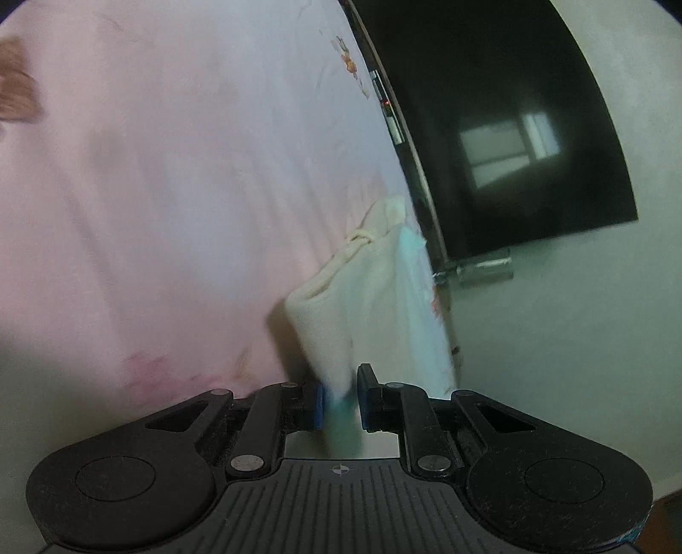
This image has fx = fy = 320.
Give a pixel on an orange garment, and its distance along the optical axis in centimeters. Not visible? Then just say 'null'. null
Locate the pink floral bedsheet with one point. Not visible? Then just say 'null'. column 149, row 191
At which pixel can you see a dark television, and how far away, in centimeters? Not visible? Then just say 'null'. column 489, row 106, 72 centimetres
